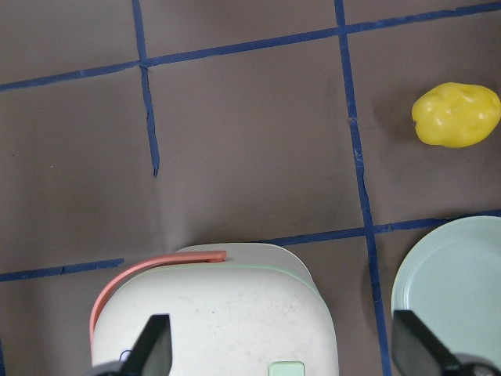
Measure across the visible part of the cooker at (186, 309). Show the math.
True size: about 19.2 cm
Opposite edges: (92, 309), (328, 309)
Apparent size = 328 - 92 = 236 px
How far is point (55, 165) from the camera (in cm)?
45.5
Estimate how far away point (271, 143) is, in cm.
43.6
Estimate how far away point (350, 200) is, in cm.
43.0
